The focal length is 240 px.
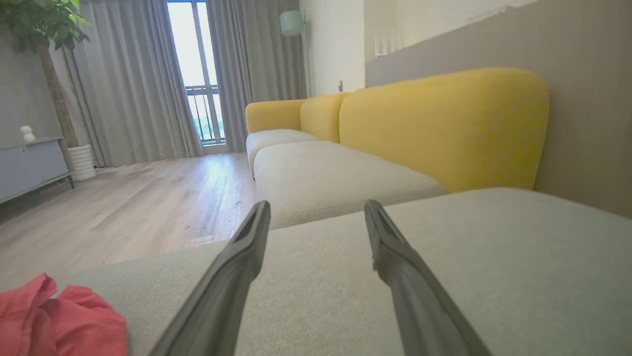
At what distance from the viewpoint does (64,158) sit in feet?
7.01

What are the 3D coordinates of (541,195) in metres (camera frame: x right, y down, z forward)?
(0.540, 0.015, 0.557)

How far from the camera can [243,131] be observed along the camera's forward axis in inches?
138.43

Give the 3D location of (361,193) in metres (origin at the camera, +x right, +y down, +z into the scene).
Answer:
(0.129, 0.012, 0.692)

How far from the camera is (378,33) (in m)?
1.79

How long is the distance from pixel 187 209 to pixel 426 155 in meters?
1.44

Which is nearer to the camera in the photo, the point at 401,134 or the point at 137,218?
the point at 401,134

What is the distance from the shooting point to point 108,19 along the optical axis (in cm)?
275.2

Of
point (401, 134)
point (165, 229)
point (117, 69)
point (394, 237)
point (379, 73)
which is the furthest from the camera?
point (117, 69)

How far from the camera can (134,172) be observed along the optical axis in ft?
8.77

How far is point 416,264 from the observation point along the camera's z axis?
0.07 metres

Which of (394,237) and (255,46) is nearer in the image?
(394,237)

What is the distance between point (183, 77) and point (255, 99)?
3.272 ft

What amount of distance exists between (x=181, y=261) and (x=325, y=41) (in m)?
2.76

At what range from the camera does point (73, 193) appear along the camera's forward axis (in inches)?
81.55

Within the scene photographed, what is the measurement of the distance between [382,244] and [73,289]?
36.3cm

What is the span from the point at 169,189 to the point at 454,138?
6.875 feet

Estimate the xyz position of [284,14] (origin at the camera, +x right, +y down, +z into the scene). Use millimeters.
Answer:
(-370, -2057, 2798)

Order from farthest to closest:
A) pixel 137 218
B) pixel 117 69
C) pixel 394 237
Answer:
pixel 117 69 > pixel 137 218 > pixel 394 237

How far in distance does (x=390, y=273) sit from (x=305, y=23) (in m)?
3.74

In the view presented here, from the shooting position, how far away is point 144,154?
326.1cm

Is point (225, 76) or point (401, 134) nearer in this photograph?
point (401, 134)

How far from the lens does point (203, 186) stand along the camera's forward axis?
203.4 cm
